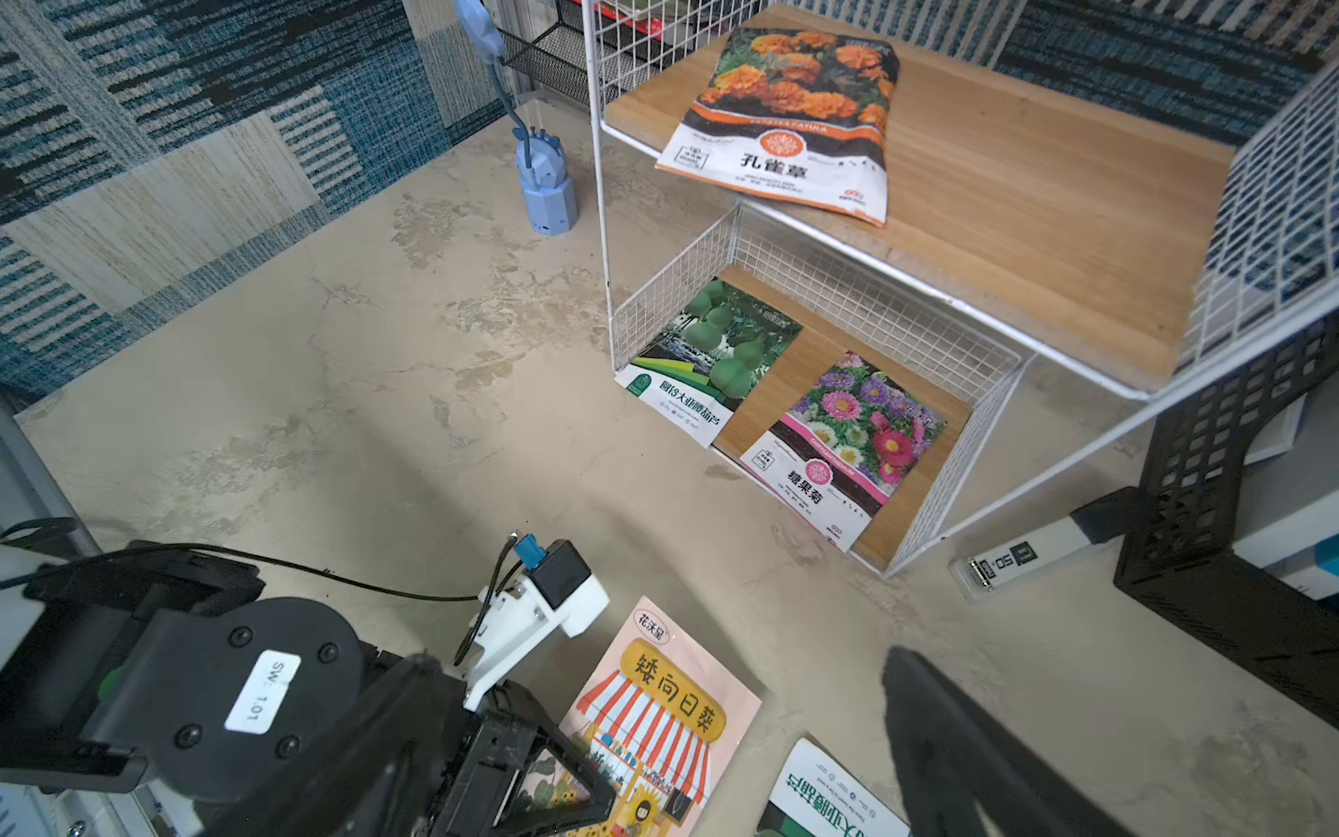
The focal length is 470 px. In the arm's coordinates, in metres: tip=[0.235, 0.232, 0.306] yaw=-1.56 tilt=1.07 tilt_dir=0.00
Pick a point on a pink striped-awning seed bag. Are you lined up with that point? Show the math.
Pink striped-awning seed bag: pixel (651, 716)
Spot straight below the gripper: (648, 741)
Offset right in the picture ≈ 0.001 m
Offset up in the picture ≈ 0.013 m
Picture right, in the arm's axes = (cos(yaw), sin(yaw)) = (cos(-1.56), sin(-1.56)) = (0.011, -1.000)
Picture up, in the arm's axes = (-sin(yaw), cos(yaw)) = (1.000, 0.011)
Move = offset right · picture right + offset up · picture up = 0.001 · (0.011, -1.000) + 0.013 · (1.000, 0.011) = (0.013, -0.001) m
Goal = tip + move = (0.235, 0.232) + (0.013, -0.001) = (0.248, 0.231) m
Distance to move = √(0.013² + (-0.001)²) = 0.013 m
Lined up (within 0.02 m)? 0.013 < 0.02, so yes
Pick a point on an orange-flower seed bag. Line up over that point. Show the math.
Orange-flower seed bag: pixel (790, 116)
Spot straight below the gripper: (648, 741)
Offset right in the picture ≈ 0.069 m
Offset up in the picture ≈ 0.269 m
Picture right, in the arm's axes = (cos(yaw), sin(yaw)) = (cos(-1.56), sin(-1.56)) = (0.011, -1.000)
Picture up, in the arm's axes = (-sin(yaw), cos(yaw)) = (1.000, 0.011)
Move = offset right · picture right + offset up · picture up = 0.069 · (0.011, -1.000) + 0.269 · (1.000, 0.011) = (0.270, -0.066) m
Goal = tip + move = (0.235, 0.232) + (0.270, -0.066) = (0.505, 0.166) m
Distance to move = √(0.270² + (-0.066)²) = 0.278 m
Already lined up (within 0.02 m)? 0.278 ≥ 0.02, so no
